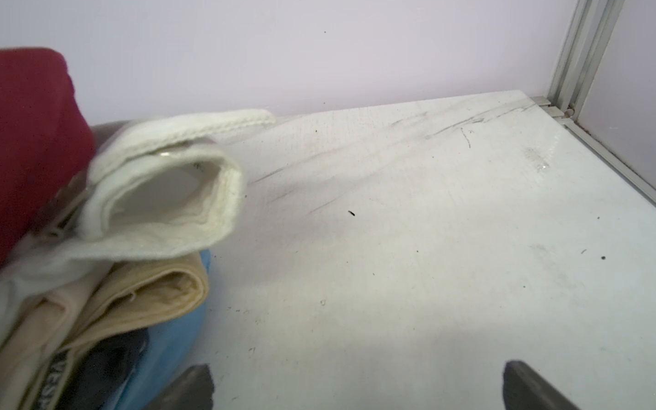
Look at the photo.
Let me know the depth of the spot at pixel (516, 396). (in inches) ~3.3 inches
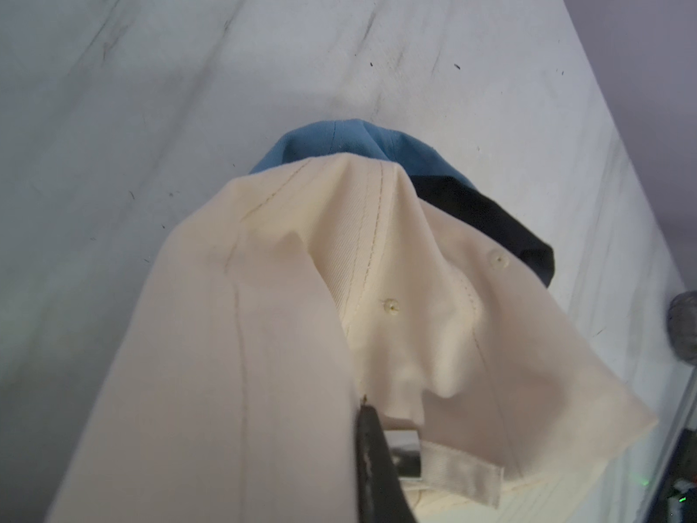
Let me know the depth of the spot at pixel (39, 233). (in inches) ~6.4 inches
